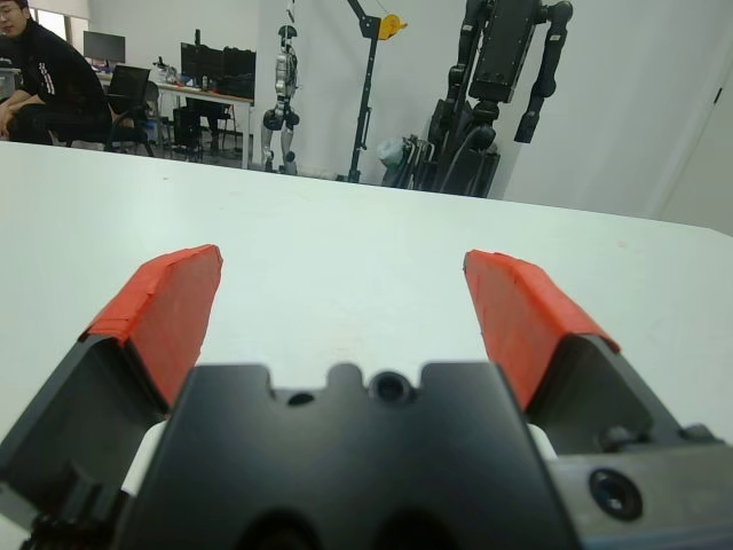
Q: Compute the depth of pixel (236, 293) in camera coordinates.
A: 0.238m.
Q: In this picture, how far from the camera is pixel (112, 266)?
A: 0.244m.
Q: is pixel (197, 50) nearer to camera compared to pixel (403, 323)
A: No.
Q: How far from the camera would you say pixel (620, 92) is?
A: 2.390m.
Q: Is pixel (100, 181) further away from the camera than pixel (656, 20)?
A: No.
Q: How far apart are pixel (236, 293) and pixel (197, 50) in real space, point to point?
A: 3.445m.
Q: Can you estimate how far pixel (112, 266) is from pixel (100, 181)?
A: 0.258m.
